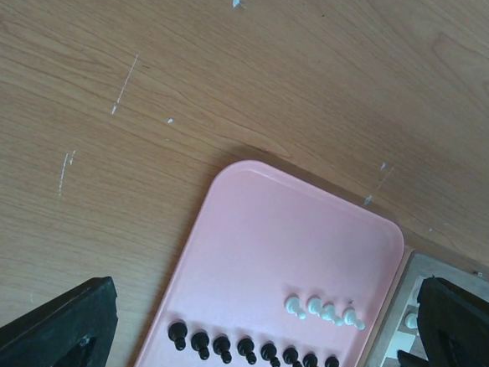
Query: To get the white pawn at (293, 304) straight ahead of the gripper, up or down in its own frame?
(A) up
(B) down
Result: B
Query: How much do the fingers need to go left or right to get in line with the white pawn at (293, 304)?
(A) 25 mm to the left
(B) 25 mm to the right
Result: B
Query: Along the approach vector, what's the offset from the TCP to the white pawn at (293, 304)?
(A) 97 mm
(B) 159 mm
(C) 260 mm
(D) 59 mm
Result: B
